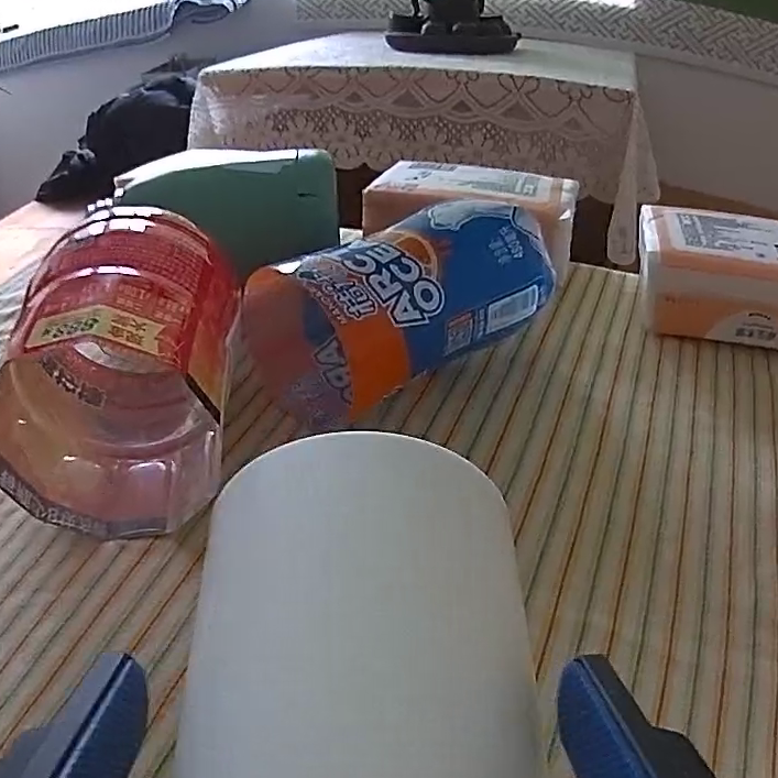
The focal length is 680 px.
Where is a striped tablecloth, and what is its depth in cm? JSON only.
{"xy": [678, 491], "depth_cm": 23.1}
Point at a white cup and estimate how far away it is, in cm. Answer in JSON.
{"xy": [364, 689], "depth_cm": 9.6}
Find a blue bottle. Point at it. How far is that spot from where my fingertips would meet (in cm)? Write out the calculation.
Where the fingertips would meet: pixel (355, 668), depth ≈ 12.9 cm
Blue bottle: pixel (414, 304), depth ≈ 23.6 cm
Forward = object depth − fingertip depth = 23.6 − 12.9 = 10.7 cm
Right of the fingertips ≈ 2.2 cm
Down from the fingertips ≈ -10.0 cm
Distance = √(forward² + right² + down²) = √(10.7² + 2.2² + (-10.0)²) = 14.8 cm
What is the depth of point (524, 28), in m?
1.306
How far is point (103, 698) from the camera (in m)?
0.097
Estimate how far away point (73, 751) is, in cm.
8.3
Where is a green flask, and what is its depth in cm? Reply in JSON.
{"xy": [238, 205], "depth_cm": 28.6}
